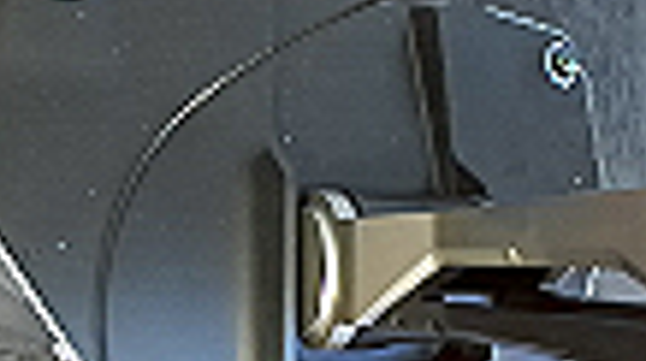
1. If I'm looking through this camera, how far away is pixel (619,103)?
1144 mm from the camera.
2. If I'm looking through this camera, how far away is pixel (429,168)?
610 mm from the camera.
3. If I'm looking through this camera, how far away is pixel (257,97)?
513 mm from the camera.
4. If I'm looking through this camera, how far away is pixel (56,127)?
431 mm from the camera.
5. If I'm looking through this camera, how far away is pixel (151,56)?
476 mm from the camera.
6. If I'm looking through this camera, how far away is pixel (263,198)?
487 mm from the camera.
